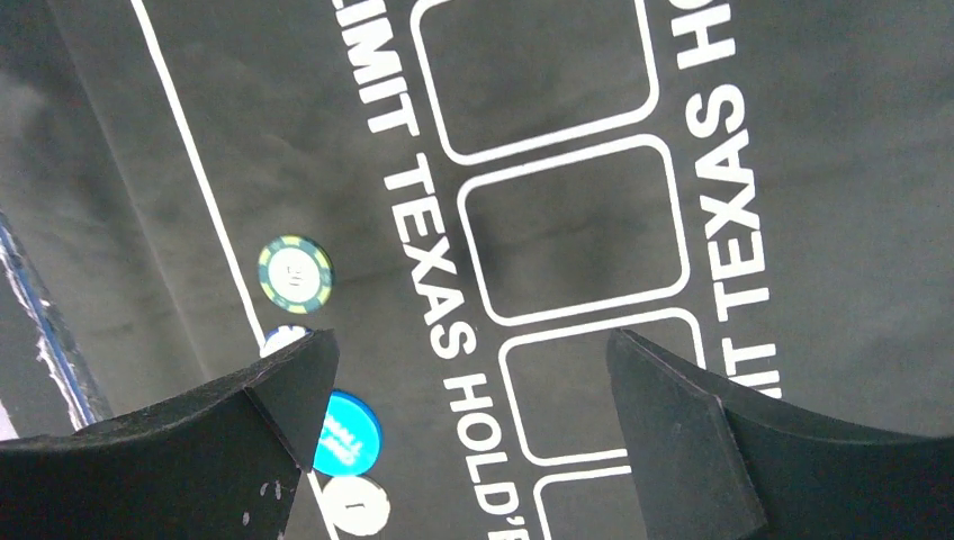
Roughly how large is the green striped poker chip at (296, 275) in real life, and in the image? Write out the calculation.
Real size: about 4.0 cm
Edge pixels: (296, 235), (296, 313)
Size in pixels = 313 - 235 = 78 px
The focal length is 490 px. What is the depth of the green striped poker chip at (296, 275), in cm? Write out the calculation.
Distance = focal length * real size / size in pixels = 490 * 4.0 / 78 = 25.1 cm
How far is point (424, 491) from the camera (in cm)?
26.9
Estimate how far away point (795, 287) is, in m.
0.210
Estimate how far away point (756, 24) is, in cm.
18.8
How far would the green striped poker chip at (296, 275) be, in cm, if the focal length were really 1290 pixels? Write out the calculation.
Distance = focal length * real size / size in pixels = 1290 * 4.0 / 78 = 66.2 cm
